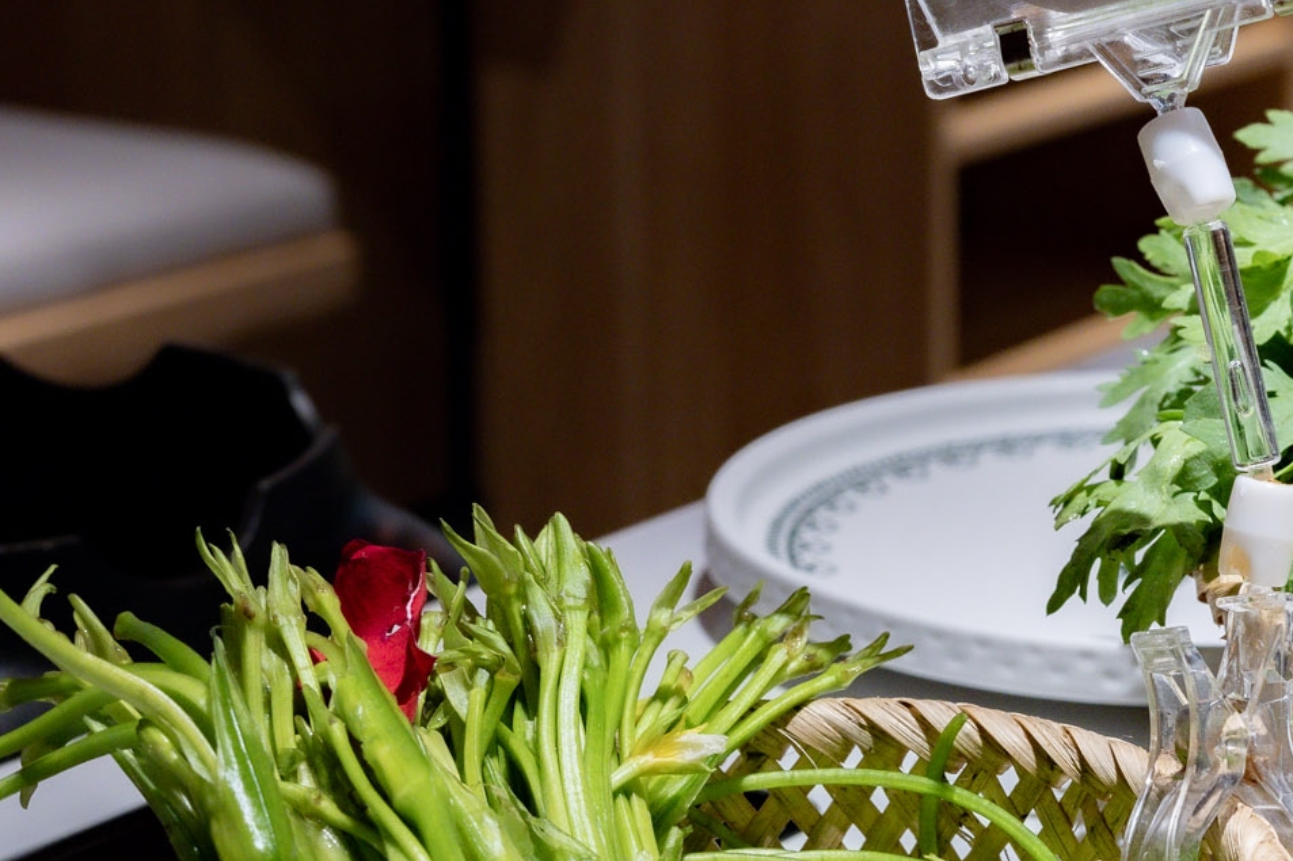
How far from the clear acrylic stand @ (1198, 191) is the white ceramic plate @ (934, 533)?
A: 11.4 inches B: 1.5 inches C: 5.7 inches D: 2.9 inches
Answer: A
what depth is the white ceramic plate @ (934, 533) at
A: 24.6 inches B: 38.1 inches
Answer: B
